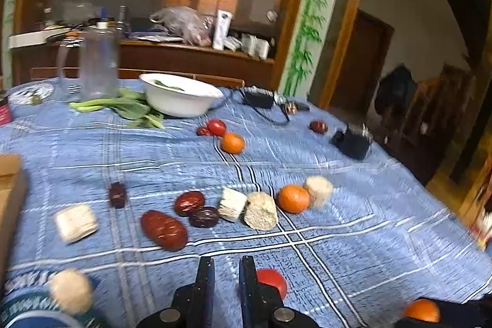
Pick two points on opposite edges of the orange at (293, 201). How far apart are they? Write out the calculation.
True span ≈ 3.2 cm
Edges: (293, 184), (293, 213)
Apparent span = 213 − 184 = 29 px
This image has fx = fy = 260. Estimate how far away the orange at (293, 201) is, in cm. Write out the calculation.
Distance = focal length × true span / apparent span = 260 × 3.2 / 29 = 28.7 cm
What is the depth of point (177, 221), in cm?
20.5
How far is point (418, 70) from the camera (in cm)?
373.3
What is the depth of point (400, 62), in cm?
372.8
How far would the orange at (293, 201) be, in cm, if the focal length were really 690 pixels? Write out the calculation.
Distance = focal length × true span / apparent span = 690 × 3.2 / 29 = 76.1 cm
